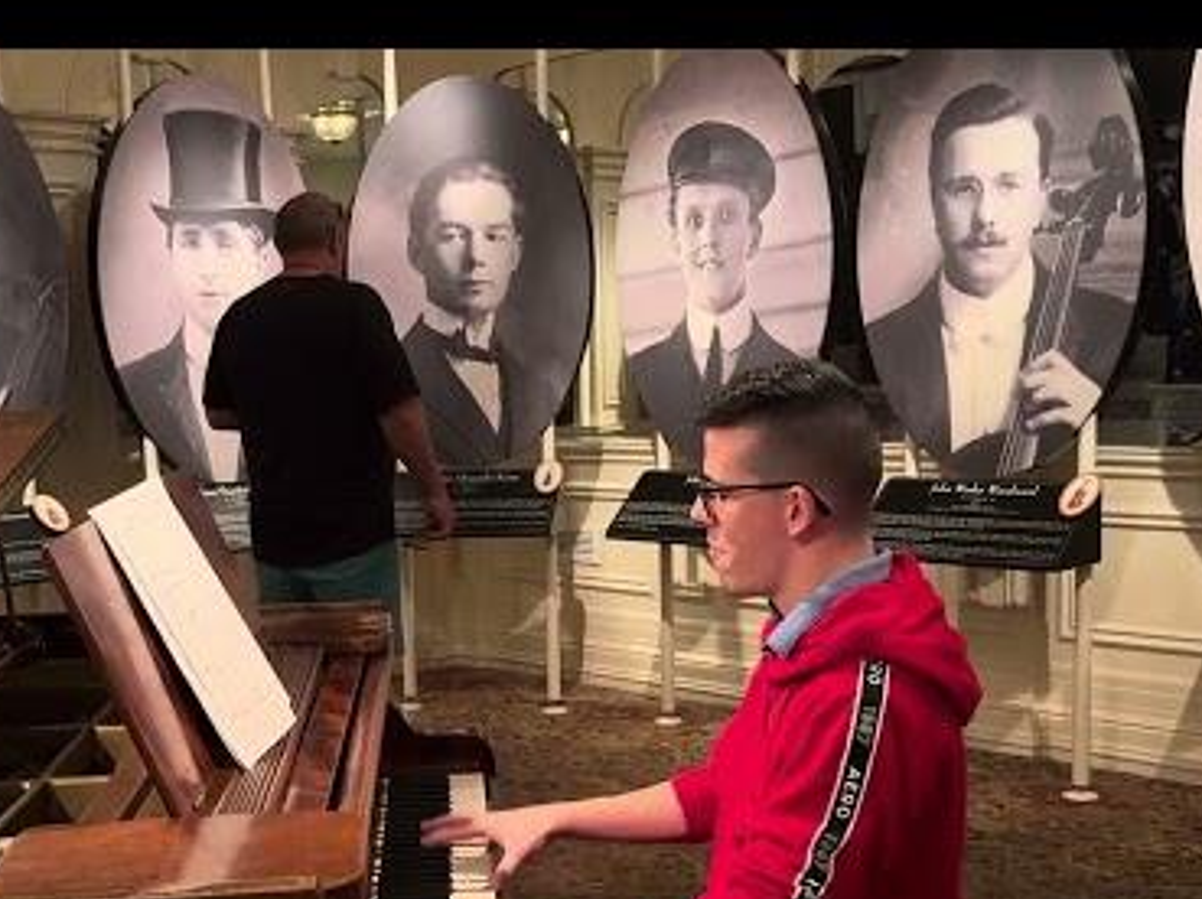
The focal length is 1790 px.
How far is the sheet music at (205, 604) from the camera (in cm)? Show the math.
Endpoints: (121, 491), (272, 748)
True span ≈ 35.6 cm
Span in the image = √((272 - 121)² + (748 - 491)²) = 298 px
Distance = focal length × true span / span in the image = 1790 × 35.6 / 298 = 213.8 cm
